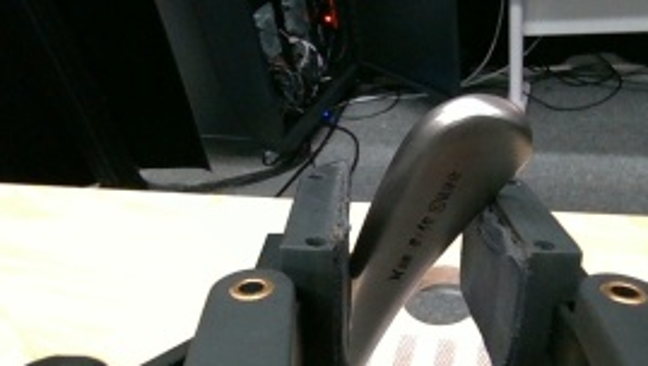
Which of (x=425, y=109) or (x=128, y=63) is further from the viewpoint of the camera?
(x=425, y=109)

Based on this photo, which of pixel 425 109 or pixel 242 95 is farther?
pixel 425 109

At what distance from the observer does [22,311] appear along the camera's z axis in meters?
0.399

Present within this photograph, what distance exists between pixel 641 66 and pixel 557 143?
0.577 m

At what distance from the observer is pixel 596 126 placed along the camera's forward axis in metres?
1.521

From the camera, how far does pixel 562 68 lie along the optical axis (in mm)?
1842

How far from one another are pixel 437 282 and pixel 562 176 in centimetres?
118.8

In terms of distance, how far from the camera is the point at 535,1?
4.891ft

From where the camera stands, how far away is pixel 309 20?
1.839 meters

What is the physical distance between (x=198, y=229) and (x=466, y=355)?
24.2 centimetres

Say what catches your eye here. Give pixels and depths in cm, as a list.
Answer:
- slim steel table knife (432, 220): 9.0 cm

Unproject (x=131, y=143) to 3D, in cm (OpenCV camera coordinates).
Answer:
(-55.1, -11.4, 155.6)

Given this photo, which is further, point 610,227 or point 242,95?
point 242,95

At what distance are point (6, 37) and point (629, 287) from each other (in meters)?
1.535

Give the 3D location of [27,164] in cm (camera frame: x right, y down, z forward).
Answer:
(-75.9, -4.6, 140.6)

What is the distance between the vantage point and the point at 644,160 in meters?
1.343

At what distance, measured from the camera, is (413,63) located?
5.546ft

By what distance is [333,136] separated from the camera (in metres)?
1.789
